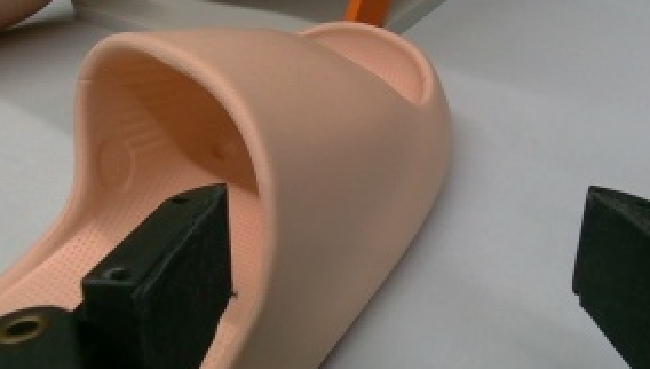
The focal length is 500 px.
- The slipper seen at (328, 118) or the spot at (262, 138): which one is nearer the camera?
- The spot at (262, 138)
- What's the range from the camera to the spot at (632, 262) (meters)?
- Around 0.080 m
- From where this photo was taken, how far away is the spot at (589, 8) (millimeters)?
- Around 323 mm
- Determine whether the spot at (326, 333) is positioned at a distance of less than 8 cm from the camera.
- No
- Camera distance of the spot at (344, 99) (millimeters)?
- Around 151 mm
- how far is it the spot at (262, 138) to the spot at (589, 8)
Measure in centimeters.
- Around 30.1 cm
